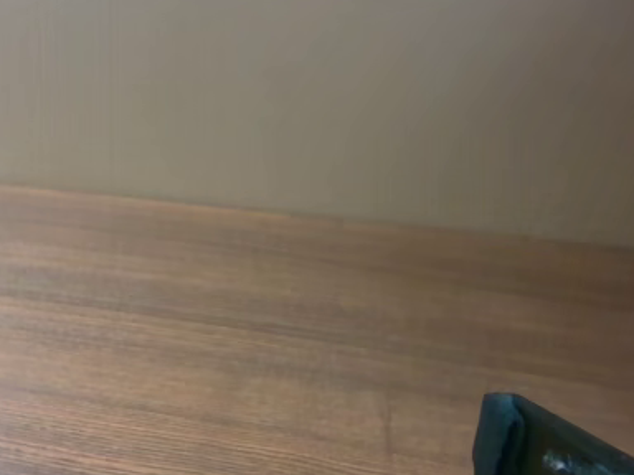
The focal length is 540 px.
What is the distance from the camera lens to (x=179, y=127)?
1.950 ft

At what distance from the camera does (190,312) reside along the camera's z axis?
17.06 inches

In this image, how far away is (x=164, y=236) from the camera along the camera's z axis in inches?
21.35

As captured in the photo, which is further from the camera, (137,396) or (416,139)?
(416,139)

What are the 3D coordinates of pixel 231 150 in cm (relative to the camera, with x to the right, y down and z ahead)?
(-9.9, -10.0, 60.8)

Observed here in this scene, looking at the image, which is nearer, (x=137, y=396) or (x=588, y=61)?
(x=137, y=396)

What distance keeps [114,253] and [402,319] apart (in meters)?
0.27

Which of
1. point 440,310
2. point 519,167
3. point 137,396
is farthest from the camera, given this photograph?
point 519,167

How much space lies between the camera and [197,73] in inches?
22.37

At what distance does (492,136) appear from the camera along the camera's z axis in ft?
2.00

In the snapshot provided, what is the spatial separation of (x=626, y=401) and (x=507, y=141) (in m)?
0.30

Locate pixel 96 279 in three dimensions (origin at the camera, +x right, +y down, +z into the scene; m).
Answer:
(-0.197, 0.038, 0.455)

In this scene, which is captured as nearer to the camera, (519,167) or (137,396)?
(137,396)

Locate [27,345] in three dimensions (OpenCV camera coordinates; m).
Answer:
(-0.211, 0.080, 0.365)

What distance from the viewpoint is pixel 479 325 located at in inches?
18.81

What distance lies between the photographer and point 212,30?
1.804 ft

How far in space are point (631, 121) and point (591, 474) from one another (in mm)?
623

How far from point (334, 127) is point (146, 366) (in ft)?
1.13

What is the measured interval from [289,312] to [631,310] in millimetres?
315

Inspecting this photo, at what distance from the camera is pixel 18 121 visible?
58.3cm

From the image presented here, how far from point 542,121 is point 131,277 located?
17.91 inches

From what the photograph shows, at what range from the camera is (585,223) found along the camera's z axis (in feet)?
2.16

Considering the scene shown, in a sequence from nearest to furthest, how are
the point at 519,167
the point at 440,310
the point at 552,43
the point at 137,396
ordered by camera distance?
the point at 137,396 → the point at 440,310 → the point at 552,43 → the point at 519,167
